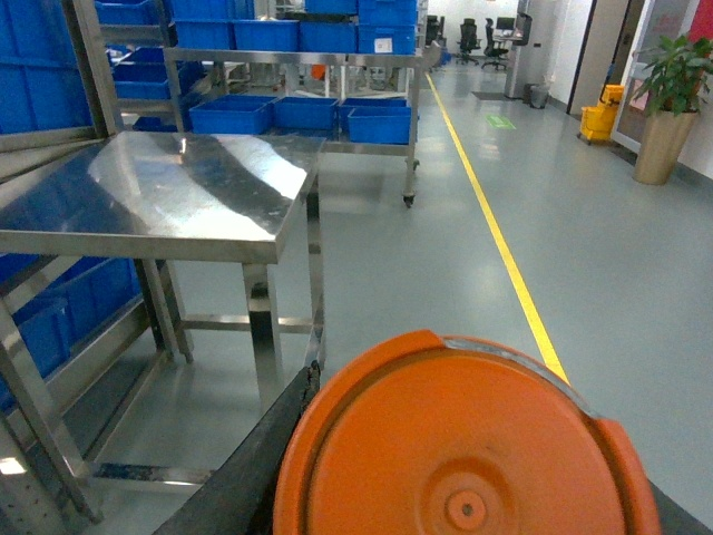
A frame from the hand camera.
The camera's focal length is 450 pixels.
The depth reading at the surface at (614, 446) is 6.5 cm.
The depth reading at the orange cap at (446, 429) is 6.7 cm.
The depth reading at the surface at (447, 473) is 6.6 cm.
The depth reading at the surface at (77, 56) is 105.1 cm.
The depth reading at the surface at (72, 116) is 111.3 cm.
